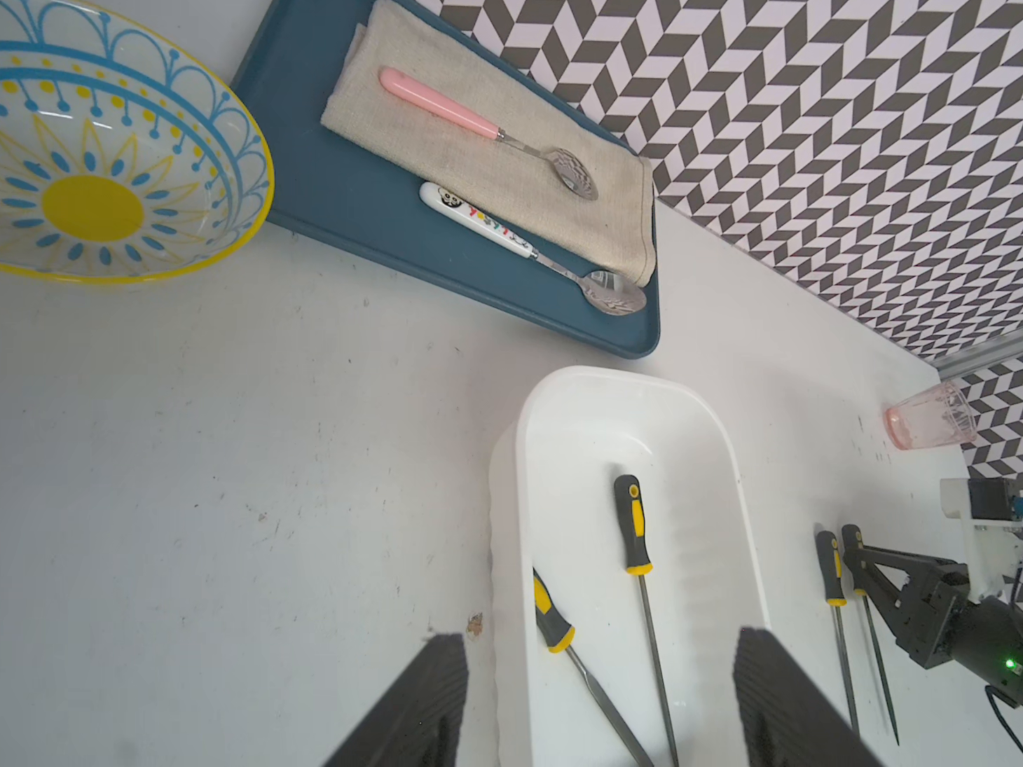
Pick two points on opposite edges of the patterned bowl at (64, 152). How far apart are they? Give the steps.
True size ≈ 11.3 cm
Edges: (52, 277), (77, 0)
Size in pixels = √((77 - 52)² + (277 - 0)²) = 278 px
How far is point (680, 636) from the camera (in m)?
0.327
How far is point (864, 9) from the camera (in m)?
0.371
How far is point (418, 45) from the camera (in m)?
0.347
